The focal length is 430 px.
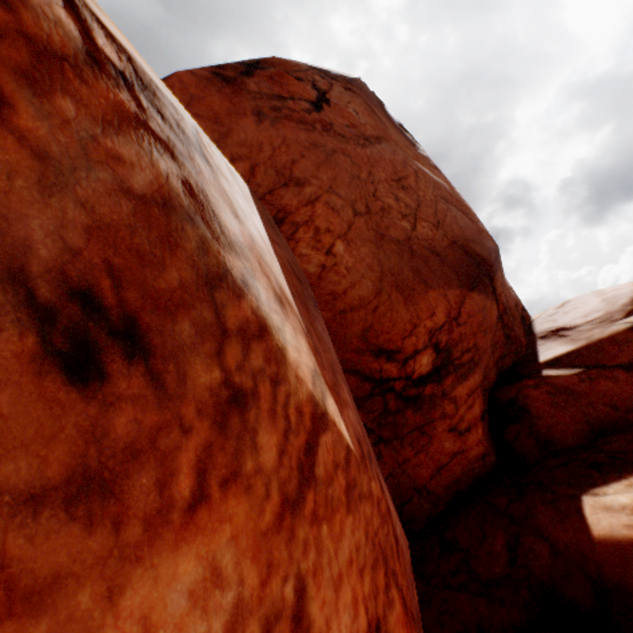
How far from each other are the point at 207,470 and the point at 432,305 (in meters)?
7.50

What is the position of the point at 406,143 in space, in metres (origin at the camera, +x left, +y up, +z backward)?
(-2.71, 5.19, -12.22)

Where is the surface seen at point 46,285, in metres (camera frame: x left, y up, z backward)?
(0.81, 0.10, -1.38)

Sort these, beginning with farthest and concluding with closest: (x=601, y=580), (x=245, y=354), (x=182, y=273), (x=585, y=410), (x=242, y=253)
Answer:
(x=585, y=410), (x=601, y=580), (x=242, y=253), (x=245, y=354), (x=182, y=273)

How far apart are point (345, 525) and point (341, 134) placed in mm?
8789

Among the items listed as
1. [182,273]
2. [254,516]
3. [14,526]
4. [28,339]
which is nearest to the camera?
[14,526]

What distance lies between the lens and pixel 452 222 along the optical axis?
1034 cm

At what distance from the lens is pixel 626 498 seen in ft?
23.4

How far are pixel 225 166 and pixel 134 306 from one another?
231 cm

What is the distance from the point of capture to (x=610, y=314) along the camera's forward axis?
11.7 m

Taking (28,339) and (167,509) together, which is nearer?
(28,339)

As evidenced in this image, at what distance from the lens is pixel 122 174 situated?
68.5 inches

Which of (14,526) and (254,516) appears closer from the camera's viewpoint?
(14,526)

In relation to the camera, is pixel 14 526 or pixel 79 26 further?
pixel 79 26

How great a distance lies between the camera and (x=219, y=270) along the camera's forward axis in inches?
86.9

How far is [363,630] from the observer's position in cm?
289

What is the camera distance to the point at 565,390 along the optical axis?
9.70 m

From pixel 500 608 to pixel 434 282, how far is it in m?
5.82

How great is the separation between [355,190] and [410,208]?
1691 millimetres

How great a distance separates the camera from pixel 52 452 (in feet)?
4.32

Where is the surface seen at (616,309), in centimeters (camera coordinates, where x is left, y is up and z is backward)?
(-890, 24, -1182)

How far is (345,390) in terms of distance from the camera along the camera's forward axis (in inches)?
174

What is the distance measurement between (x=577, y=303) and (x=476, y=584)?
9.88 metres
